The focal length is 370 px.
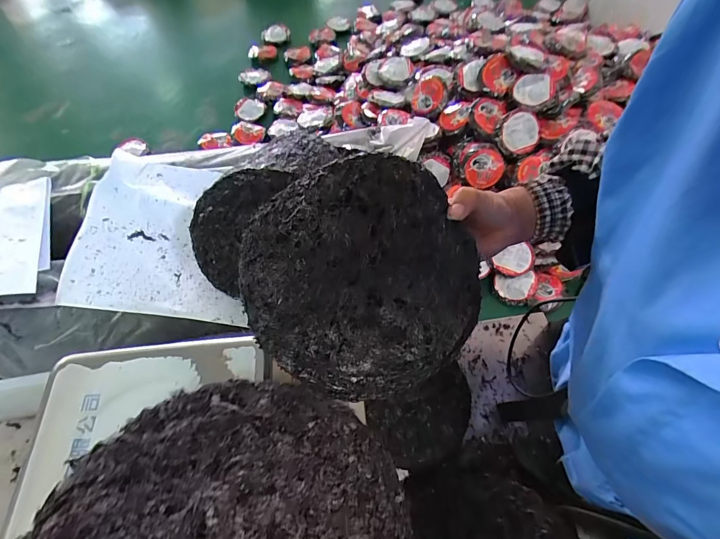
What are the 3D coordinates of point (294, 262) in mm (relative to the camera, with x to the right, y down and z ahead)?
(-56, -6, 321)

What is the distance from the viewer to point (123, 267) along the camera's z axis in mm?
542

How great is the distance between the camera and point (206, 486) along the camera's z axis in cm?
23.2

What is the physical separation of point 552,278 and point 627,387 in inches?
50.90

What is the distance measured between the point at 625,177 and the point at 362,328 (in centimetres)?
25.3

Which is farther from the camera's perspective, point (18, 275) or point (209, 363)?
point (18, 275)

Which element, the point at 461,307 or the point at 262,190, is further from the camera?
the point at 262,190

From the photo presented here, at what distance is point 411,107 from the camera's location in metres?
1.63

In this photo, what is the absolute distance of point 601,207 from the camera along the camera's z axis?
345 millimetres

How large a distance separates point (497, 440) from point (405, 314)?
1.342 ft

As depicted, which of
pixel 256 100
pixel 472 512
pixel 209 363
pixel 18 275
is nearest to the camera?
pixel 209 363

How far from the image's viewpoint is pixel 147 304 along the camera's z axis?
0.52m

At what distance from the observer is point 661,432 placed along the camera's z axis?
0.21 m

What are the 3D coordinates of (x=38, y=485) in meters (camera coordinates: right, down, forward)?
(-0.291, 0.196, 0.336)

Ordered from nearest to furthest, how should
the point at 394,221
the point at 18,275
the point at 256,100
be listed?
the point at 394,221 → the point at 18,275 → the point at 256,100

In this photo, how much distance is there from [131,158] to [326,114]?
1277mm

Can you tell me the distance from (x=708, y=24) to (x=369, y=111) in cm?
159.2

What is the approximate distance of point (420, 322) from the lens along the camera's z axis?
322 millimetres

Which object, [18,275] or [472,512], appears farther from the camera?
[18,275]

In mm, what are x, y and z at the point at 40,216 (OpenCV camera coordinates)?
(-525, -88, 609)

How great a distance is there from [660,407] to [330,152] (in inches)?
20.83

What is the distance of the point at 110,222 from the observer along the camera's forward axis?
0.57 meters

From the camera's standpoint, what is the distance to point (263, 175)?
1.906ft
